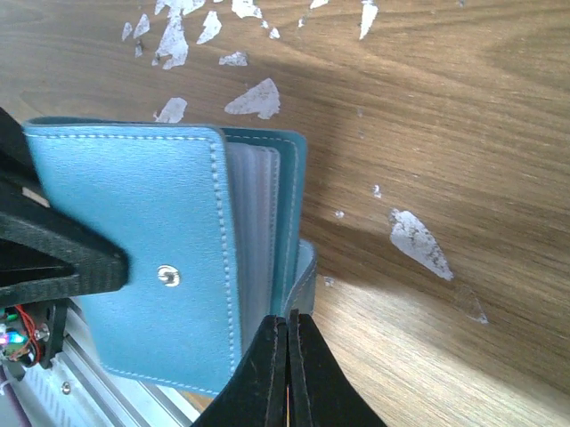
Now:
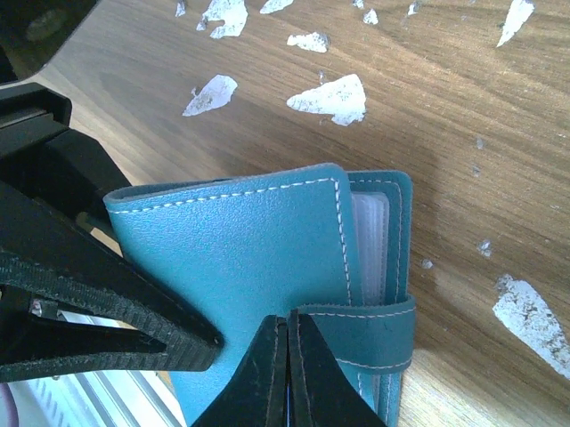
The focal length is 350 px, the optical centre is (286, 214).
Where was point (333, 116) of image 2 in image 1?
[258, 113]
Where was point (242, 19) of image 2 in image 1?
[185, 50]
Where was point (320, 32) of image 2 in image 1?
[241, 51]
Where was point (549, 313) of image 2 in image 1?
[426, 231]
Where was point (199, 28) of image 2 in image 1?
[153, 63]
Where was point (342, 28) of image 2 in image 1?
[256, 45]
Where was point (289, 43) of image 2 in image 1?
[220, 63]
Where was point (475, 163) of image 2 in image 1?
[359, 128]
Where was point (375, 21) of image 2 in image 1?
[277, 36]
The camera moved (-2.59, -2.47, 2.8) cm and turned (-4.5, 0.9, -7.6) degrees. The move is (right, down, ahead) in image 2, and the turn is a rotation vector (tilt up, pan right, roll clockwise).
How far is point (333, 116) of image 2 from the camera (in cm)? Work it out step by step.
In image 1: (258, 113)
Lens distortion: small
With the camera's turn undone = (258, 113) rotated by (4.5, -0.9, 7.6) degrees = (267, 79)
Shift in x = 267 - 333 = -66 px
Pixels from centre = 267 - 286 = -19 px
Depth = (focal length * move right - pixels from centre * move ahead) / shift = (350 * (-2.59) - (-19) * 2.8) / (-66) = (-906.5 - (-53.2)) / (-66) = -853.3 / (-66) = 12.9 cm
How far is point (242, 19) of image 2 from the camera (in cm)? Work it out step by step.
In image 1: (185, 50)
Lens distortion: small
With the camera's turn undone = (185, 50) rotated by (4.5, -0.9, 7.6) degrees = (200, 1)
Shift in x = 200 - 242 = -42 px
Pixels from centre = 200 - 286 = -86 px
Depth = (focal length * move right - pixels from centre * move ahead) / shift = (350 * (-2.59) - (-86) * 2.8) / (-42) = (-906.5 - (-240.8)) / (-42) = -665.7 / (-42) = 15.9 cm
